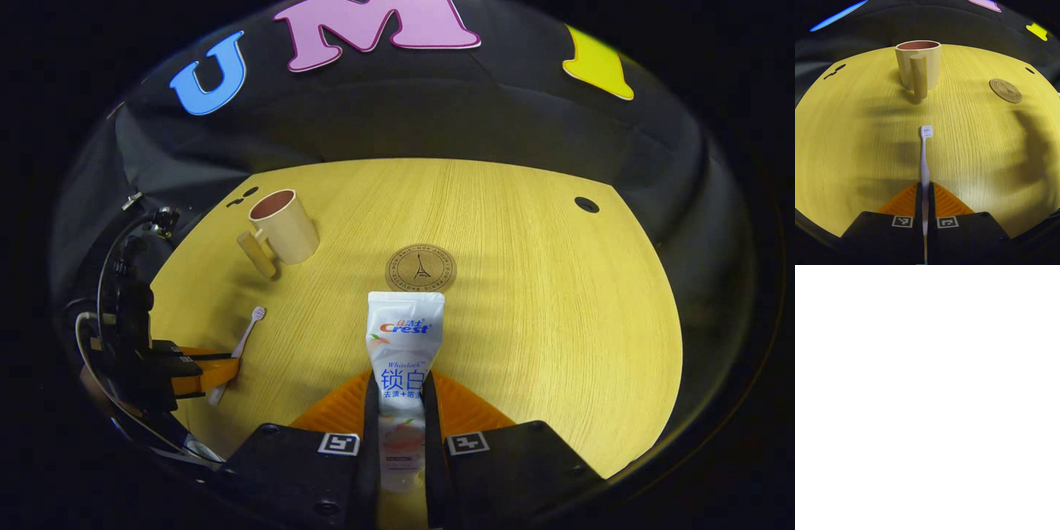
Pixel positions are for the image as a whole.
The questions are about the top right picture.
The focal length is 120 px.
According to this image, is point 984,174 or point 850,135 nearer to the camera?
point 984,174

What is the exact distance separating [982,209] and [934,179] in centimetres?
8.8

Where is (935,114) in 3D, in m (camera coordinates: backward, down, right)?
(-0.188, -0.033, 0.013)

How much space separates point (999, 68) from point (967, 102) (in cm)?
24.7

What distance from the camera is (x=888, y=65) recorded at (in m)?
0.269

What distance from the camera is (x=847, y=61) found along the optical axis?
1.059 ft

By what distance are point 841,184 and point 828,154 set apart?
6.6 cm

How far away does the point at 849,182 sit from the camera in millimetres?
133

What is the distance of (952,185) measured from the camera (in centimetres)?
13.7

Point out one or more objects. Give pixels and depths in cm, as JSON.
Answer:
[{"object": "white toothbrush", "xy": [925, 174], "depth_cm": 14.0}, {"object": "beige cup", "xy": [918, 64], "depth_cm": 12.1}, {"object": "round cork coaster", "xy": [1006, 90], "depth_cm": 22.4}, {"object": "round wooden table", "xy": [839, 147], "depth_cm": 15.9}]

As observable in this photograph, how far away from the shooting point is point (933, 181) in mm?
140

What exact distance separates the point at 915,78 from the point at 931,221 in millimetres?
181

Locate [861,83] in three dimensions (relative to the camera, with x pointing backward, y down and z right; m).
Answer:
(-0.234, -0.137, -0.161)

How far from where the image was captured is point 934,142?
16.6 cm

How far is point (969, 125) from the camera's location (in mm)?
179

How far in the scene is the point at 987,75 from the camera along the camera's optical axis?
0.820 ft

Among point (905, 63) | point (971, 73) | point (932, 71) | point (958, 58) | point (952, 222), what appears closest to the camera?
point (952, 222)

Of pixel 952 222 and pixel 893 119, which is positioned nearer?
pixel 952 222
